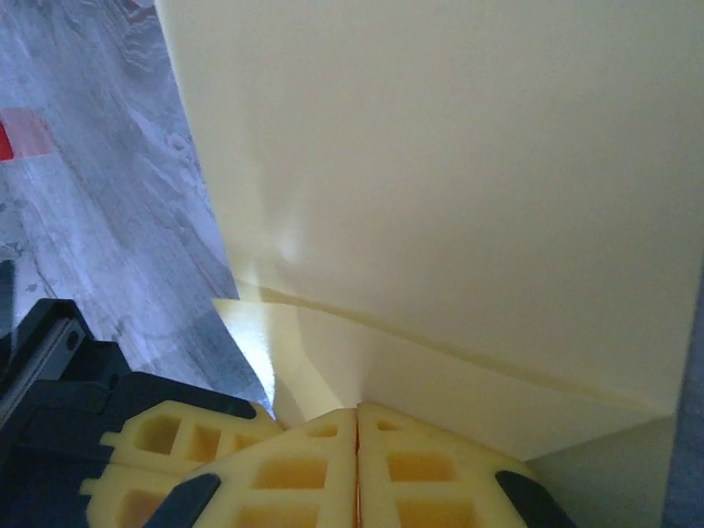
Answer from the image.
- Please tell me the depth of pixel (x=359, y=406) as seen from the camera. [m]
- Depth: 0.090 meters.
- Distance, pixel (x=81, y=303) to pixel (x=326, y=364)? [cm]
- It's about 36.4 centimeters.
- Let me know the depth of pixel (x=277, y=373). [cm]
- About 12.0 centimeters.
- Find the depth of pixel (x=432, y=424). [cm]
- Estimated at 8.0 centimeters.
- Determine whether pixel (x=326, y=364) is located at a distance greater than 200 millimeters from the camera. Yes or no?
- No.
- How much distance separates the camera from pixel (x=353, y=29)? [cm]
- About 6.4 centimeters from the camera.
